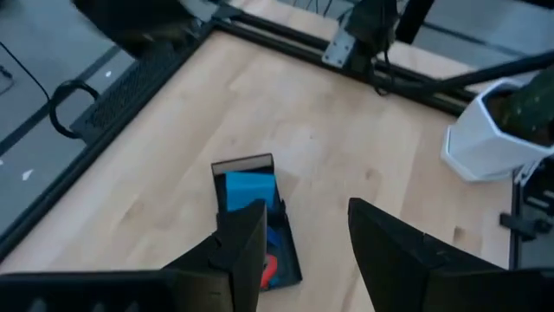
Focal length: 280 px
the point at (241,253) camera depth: 66 mm
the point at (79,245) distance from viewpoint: 431 mm
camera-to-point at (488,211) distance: 498 mm
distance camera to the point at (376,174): 523 mm
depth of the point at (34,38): 1817 mm
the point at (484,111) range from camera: 434 mm
